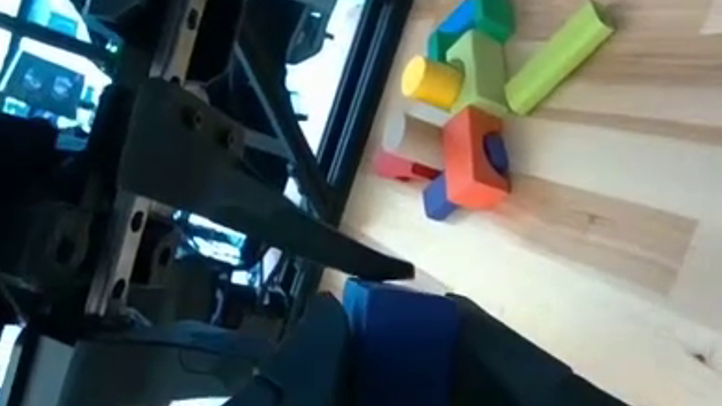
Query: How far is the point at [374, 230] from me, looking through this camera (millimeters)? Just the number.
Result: 546
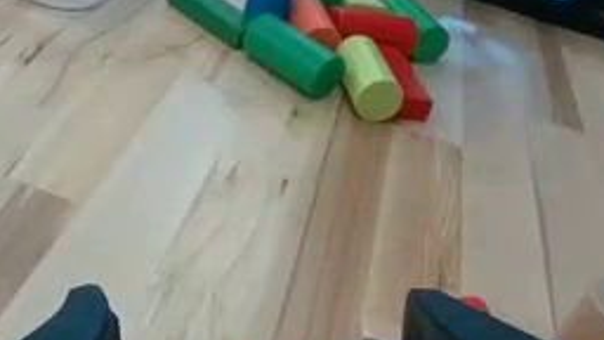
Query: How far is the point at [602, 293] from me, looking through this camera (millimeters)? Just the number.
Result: 292
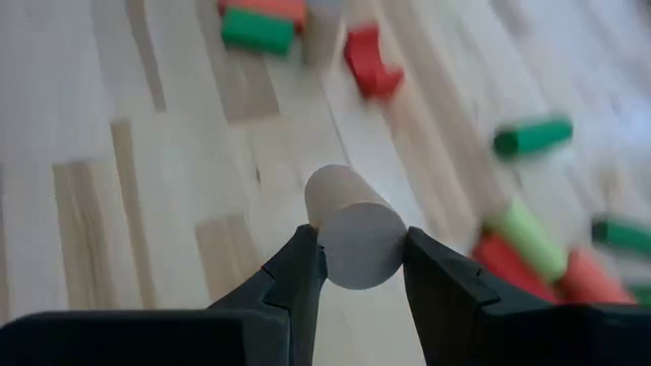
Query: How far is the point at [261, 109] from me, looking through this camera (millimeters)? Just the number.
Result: 285
